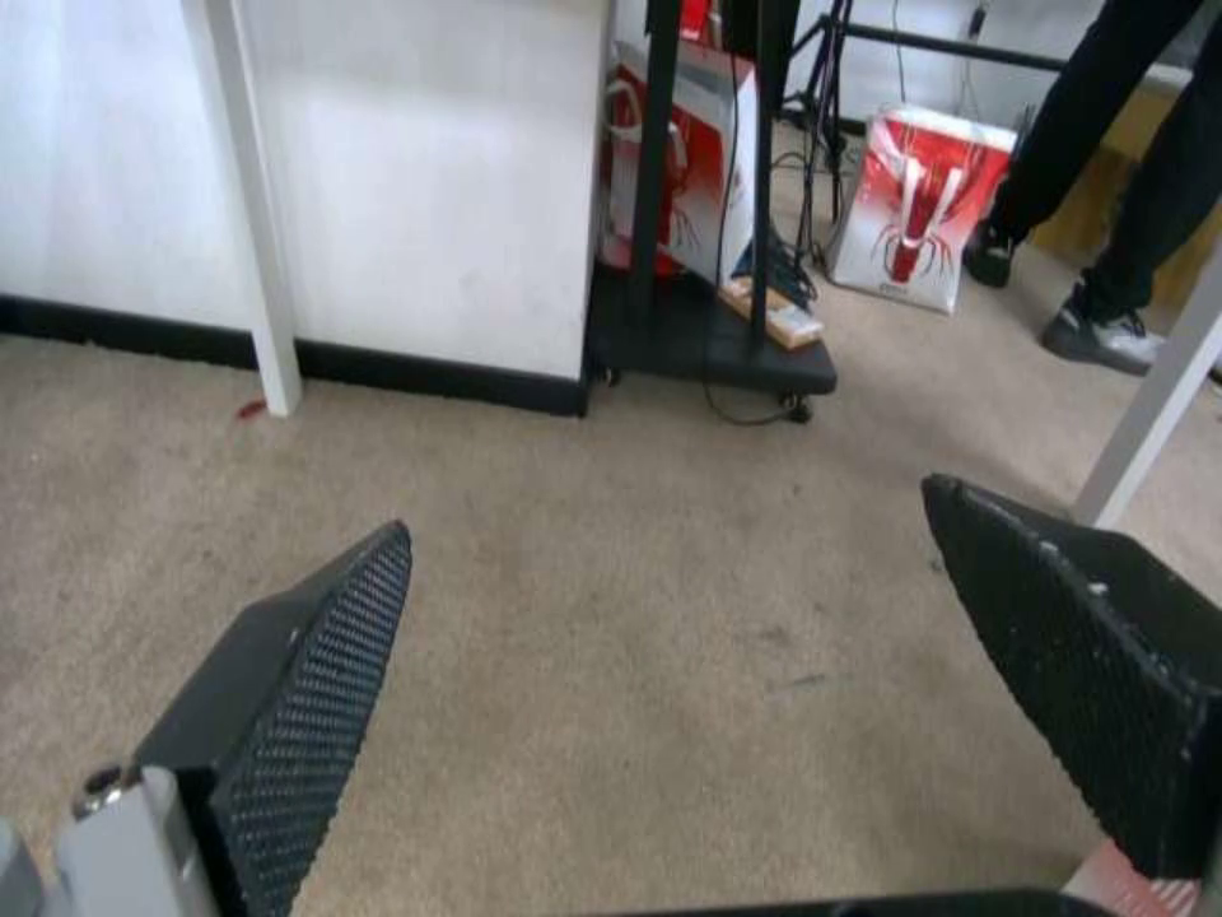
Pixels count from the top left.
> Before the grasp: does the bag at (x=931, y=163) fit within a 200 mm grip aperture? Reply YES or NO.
NO
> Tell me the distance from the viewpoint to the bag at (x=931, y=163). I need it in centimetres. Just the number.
130
